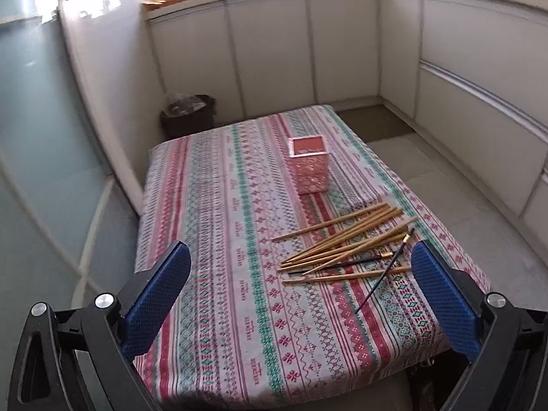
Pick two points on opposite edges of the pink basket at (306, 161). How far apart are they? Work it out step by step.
Actual size ≈ 12.4 cm
Edge pixels: (306, 136), (311, 192)
Apparent size = sqrt((311 - 306)^2 + (192 - 136)^2) = 56 px
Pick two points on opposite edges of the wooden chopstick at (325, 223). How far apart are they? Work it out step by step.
Actual size ≈ 24.4 cm
Edge pixels: (273, 241), (386, 203)
Apparent size = sqrt((386 - 273)^2 + (241 - 203)^2) = 119 px
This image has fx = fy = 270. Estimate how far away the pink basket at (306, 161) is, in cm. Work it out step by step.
Depth = focal length * actual size / apparent size = 270 * 12.4 / 56 = 59.8 cm
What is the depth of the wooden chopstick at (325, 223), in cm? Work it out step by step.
Depth = focal length * actual size / apparent size = 270 * 24.4 / 119 = 55.4 cm
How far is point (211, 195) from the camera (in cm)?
62.6
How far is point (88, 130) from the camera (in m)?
0.433
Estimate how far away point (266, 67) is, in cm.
131.8
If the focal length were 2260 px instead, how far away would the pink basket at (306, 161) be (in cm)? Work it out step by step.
Depth = focal length * actual size / apparent size = 2260 * 12.4 / 56 = 500.4 cm
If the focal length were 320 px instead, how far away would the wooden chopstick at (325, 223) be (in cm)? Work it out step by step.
Depth = focal length * actual size / apparent size = 320 * 24.4 / 119 = 65.6 cm
